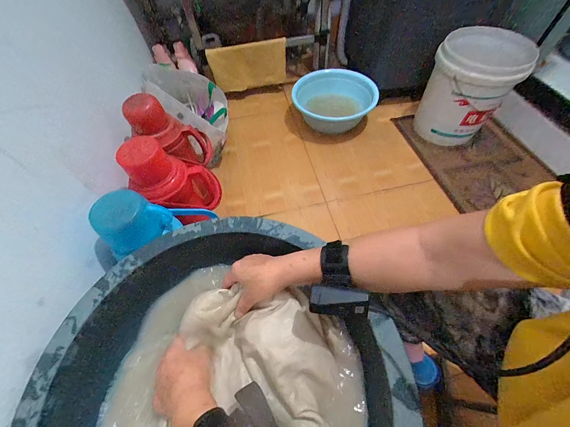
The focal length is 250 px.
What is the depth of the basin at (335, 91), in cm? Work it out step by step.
Opposite edges: (291, 97), (379, 97)
Actual size ~ 39.4 cm
Size in the image = 379 - 291 = 88 px
Depth = focal length * actual size / size in the image = 250 * 39.4 / 88 = 111.9 cm
